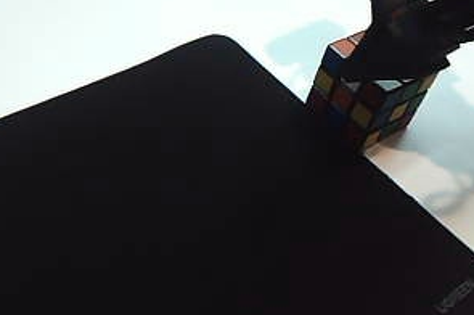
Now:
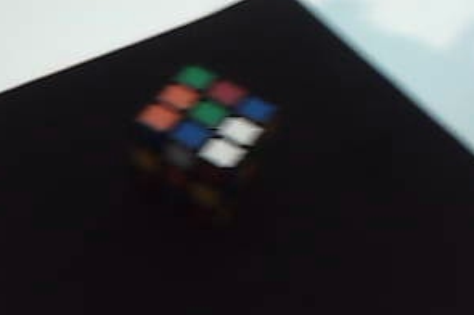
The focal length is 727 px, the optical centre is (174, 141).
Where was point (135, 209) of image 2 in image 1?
[67, 262]
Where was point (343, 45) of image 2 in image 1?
[279, 93]
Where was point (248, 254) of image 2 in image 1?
[180, 306]
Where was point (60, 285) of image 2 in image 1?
out of view
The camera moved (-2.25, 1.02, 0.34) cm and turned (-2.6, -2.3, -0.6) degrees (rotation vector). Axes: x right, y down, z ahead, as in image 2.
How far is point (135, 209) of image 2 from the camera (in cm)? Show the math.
Same point in image 1: (67, 262)
Lens distortion: small
Without the rotation = (67, 262) rotated by (2.6, 2.3, 0.6) degrees = (96, 227)
Parallax in x = 96 − 135 = -39 px
Pixels from centre = 96 − 174 = -78 px
Depth = (focal length × move right − pixels from centre × move ahead) ÷ parallax = (727 × (-2.25) − (-78) × 0.34) ÷ (-39) = (-1635.75 − (-26.52)) ÷ (-39) = -1609.23 ÷ (-39) = 41.3 cm
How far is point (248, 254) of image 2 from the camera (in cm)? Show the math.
Same point in image 1: (180, 306)
Lens distortion: small
Without the rotation = (180, 306) rotated by (2.6, 2.3, 0.6) degrees = (207, 272)
Parallax in x = 207 − 248 = -41 px
Pixels from centre = 207 − 174 = 33 px
Depth = (focal length × move right − pixels from centre × move ahead) ÷ parallax = (727 × (-2.25) − 33 × 0.34) ÷ (-41) = (-1635.75 − 11.22) ÷ (-41) = -1646.97 ÷ (-41) = 40.2 cm
